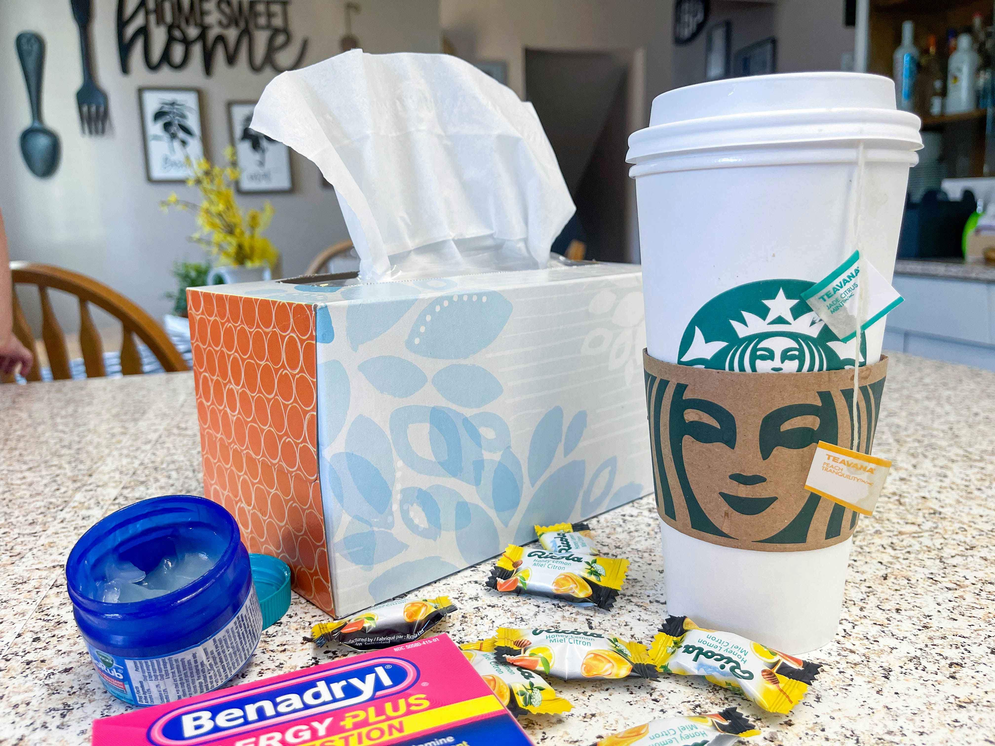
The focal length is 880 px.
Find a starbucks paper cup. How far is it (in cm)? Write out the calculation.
Pixel: (746, 288)
Edge pixels: (742, 634), (774, 77)
Size in pixels = √((774 − 742)² + (634 − 77)²) = 558 px
True size ≈ 16.9 cm
Depth = focal length × true size / size in pixels = 880 × 16.9 / 558 = 26.7 cm
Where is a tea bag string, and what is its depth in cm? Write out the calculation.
Pixel: (859, 293)
Edge pixels: (856, 449), (862, 141)
Size in pixels = √((862 − 856)² + (449 − 141)²) = 308 px
True size ≈ 9.1 cm
Depth = focal length × true size / size in pixels = 880 × 9.1 / 308 = 26.0 cm
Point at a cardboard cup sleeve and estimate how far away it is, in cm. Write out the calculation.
Pixel: (754, 452)
Edge pixels: (653, 457), (872, 444)
Size in pixels = √((872 − 653)² + (457 − 444)²) = 219 px
True size ≈ 6.9 cm
Depth = focal length × true size / size in pixels = 880 × 6.9 / 219 = 27.7 cm
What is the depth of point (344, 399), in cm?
30.8
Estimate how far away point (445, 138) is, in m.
0.404
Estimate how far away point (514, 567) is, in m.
0.334
